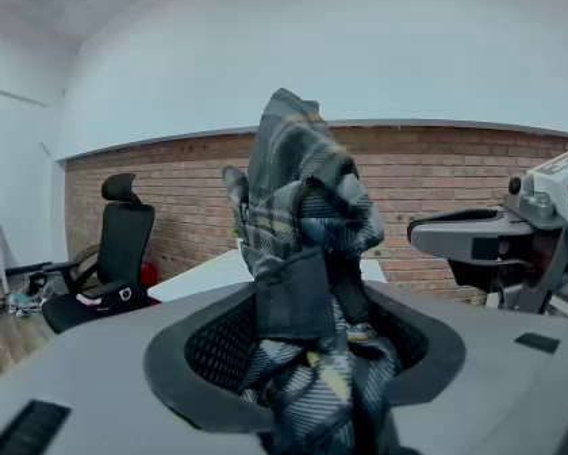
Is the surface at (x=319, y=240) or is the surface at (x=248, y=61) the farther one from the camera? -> The surface at (x=248, y=61) is the farther one.
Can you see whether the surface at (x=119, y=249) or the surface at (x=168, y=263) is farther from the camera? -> The surface at (x=168, y=263) is farther.
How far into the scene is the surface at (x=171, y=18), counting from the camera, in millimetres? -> About 1039 millimeters from the camera.
